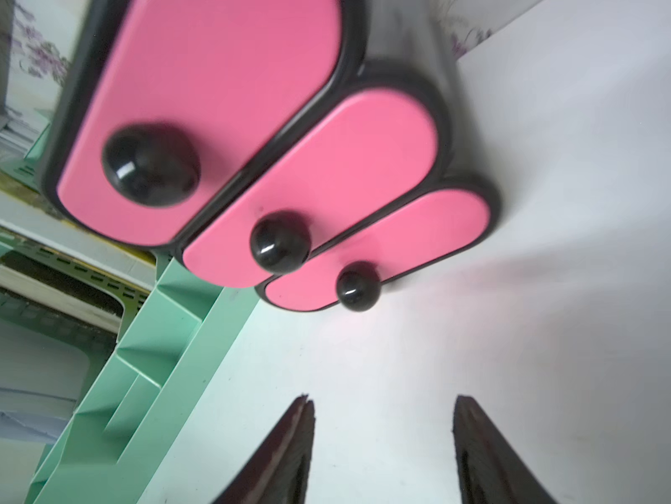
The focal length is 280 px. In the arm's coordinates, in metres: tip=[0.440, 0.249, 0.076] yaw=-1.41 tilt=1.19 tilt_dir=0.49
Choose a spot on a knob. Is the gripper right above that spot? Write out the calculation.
Knob: at (150, 161)
Going straight down, the gripper lands at: (468, 429)
Gap right in the image ≈ -0.035 m
Gap up in the image ≈ 0.064 m
Image right, in the arm's axes = (cos(yaw), sin(yaw)) = (cos(-1.41), sin(-1.41)) = (0.160, -0.987)
Image up, in the arm's axes = (-sin(yaw), cos(yaw)) = (0.987, 0.160)
Move = gap right * image right + gap up * image up = -0.035 * (0.160, -0.987) + 0.064 * (0.987, 0.160) = (0.058, 0.045) m
Target = tip + move = (0.440, 0.249) + (0.058, 0.045) = (0.498, 0.294) m
Length of the move = sqrt(0.058^2 + 0.045^2) = 0.073 m
Lined up (within 0.02 m)? 0.073 >= 0.02, so no
